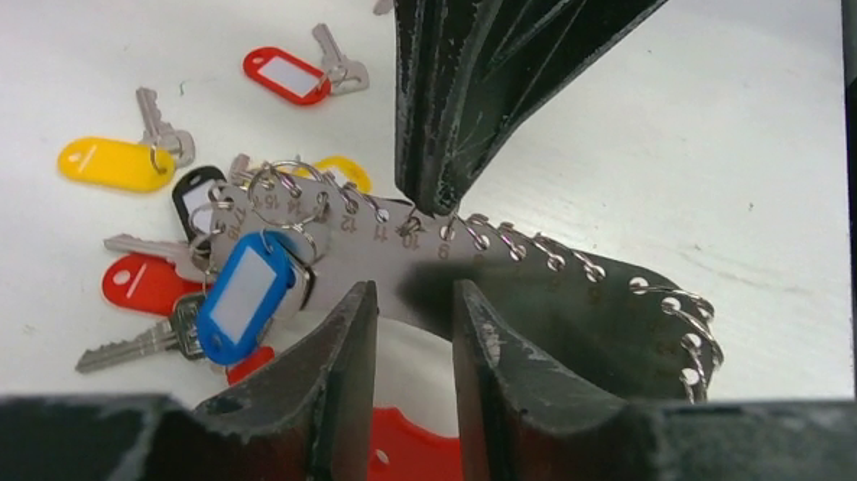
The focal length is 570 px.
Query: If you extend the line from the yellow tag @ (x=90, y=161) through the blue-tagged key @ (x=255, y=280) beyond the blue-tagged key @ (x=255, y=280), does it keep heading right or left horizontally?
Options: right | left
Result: right
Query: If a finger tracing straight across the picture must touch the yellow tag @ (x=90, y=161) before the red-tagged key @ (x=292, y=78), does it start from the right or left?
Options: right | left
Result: left
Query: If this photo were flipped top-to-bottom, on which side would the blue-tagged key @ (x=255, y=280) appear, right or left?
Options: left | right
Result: left
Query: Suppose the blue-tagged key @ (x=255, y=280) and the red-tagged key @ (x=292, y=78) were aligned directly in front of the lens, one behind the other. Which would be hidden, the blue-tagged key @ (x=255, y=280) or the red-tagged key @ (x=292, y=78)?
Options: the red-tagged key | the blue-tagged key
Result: the red-tagged key
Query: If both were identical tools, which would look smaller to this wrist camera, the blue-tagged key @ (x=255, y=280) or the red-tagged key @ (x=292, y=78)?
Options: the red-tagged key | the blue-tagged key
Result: the red-tagged key
